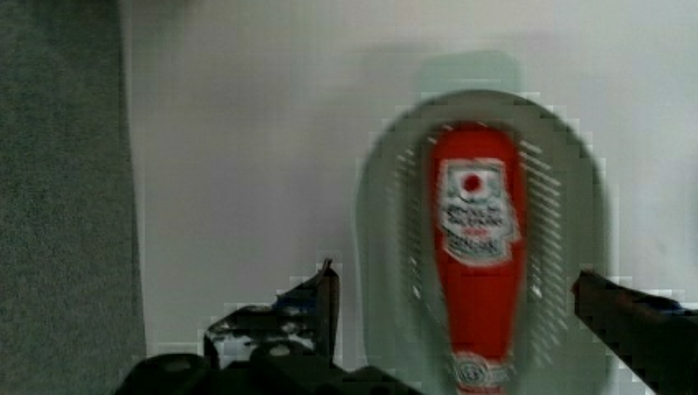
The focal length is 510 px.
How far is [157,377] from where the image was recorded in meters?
0.093

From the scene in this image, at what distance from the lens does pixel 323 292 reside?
13.6 cm

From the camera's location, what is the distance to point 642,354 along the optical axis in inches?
5.22

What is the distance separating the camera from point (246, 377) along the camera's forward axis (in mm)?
101

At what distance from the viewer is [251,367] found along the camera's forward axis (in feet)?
0.341

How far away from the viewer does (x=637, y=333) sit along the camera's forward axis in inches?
5.33

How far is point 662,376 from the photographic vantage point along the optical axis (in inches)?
4.88
